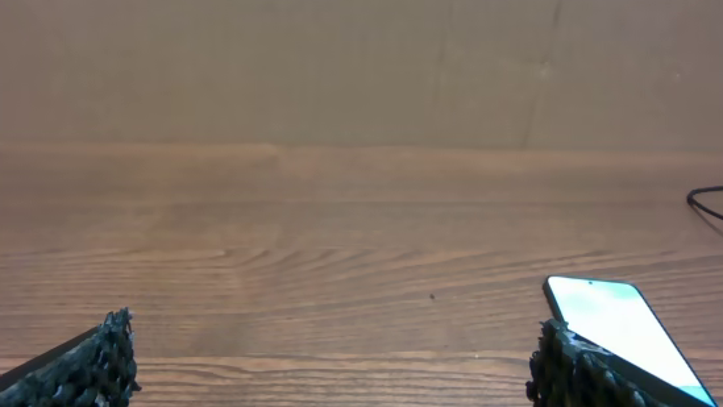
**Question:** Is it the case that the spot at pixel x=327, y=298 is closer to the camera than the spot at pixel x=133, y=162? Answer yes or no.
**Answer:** Yes.

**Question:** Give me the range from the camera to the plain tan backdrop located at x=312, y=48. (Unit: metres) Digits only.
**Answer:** 0.536

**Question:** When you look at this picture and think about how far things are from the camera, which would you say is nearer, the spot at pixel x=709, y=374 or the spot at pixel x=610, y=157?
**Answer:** spot at pixel x=709, y=374

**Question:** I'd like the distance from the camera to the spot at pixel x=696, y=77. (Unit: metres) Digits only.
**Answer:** 0.609

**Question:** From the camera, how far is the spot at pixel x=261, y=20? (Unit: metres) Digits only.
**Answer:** 0.513

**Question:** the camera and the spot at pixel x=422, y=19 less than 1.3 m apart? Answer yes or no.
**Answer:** Yes.

